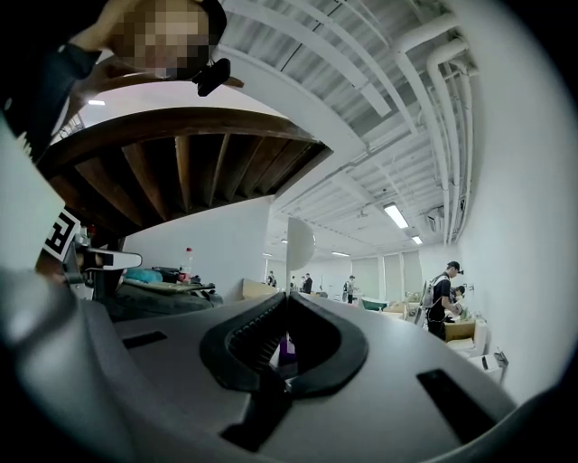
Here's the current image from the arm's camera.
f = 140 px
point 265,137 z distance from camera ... 98.4 cm
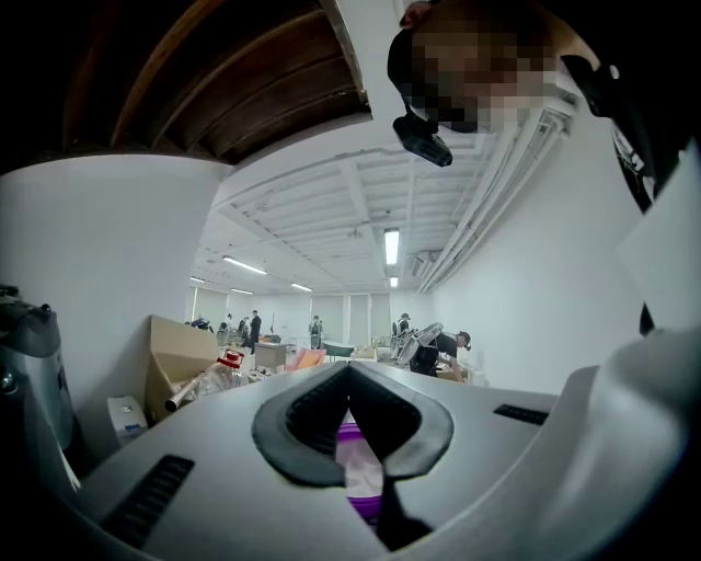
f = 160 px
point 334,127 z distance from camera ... 85.6 cm
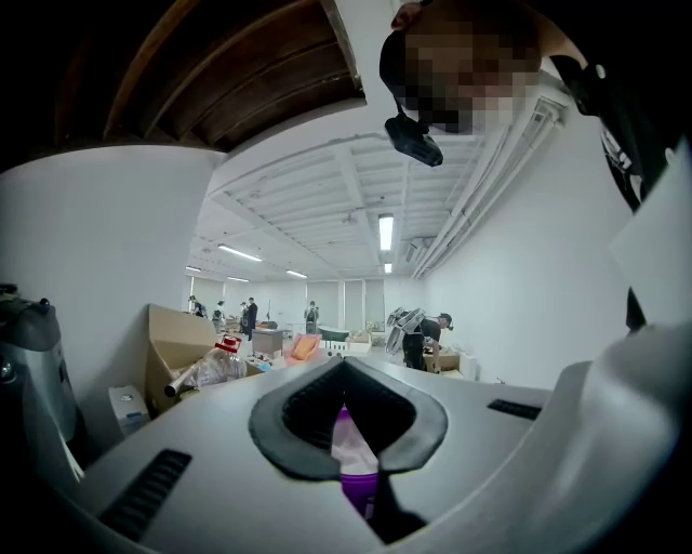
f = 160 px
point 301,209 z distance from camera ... 227.5 cm
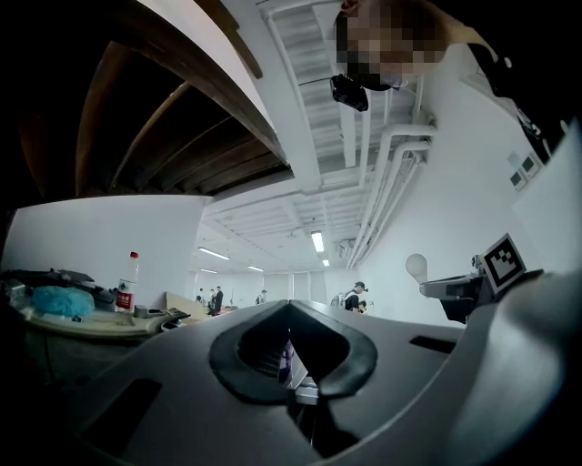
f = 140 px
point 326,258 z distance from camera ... 449.0 cm
